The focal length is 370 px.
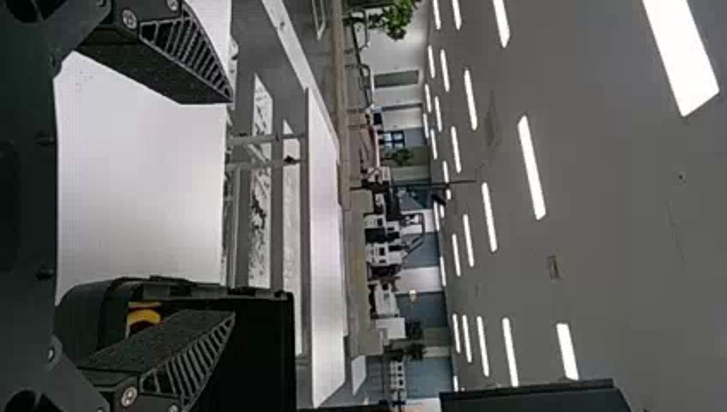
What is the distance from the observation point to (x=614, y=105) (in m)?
2.78

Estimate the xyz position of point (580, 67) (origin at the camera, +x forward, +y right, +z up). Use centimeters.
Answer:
(320.8, 183.1, 118.5)

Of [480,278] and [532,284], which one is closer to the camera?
[532,284]

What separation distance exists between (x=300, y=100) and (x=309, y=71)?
0.76 m

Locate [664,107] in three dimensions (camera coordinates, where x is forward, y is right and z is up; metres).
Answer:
(2.279, 1.821, 0.599)

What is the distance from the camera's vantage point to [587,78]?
10.231 ft

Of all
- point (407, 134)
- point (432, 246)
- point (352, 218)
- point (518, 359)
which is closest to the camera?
point (518, 359)

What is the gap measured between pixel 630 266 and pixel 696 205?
80.9cm

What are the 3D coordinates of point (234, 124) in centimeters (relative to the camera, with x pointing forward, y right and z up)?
(249.2, -90.7, 53.6)

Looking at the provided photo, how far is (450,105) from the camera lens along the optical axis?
8.01m

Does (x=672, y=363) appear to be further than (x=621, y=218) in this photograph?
No

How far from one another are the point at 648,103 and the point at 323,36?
5.18 meters

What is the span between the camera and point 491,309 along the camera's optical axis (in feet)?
22.68

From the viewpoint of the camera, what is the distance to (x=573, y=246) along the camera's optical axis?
362.7cm

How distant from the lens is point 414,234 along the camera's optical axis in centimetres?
1036.5

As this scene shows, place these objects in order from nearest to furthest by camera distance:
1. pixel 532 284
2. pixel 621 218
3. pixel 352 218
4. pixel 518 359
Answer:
pixel 621 218 → pixel 532 284 → pixel 518 359 → pixel 352 218

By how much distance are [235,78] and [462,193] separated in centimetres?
635.8

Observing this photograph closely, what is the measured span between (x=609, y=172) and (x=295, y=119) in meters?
3.02

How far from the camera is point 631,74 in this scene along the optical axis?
255.9cm

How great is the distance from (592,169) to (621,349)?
1.48 m

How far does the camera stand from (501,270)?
614.3cm

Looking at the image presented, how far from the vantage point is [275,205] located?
3214 millimetres

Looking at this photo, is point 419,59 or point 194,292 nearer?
point 194,292
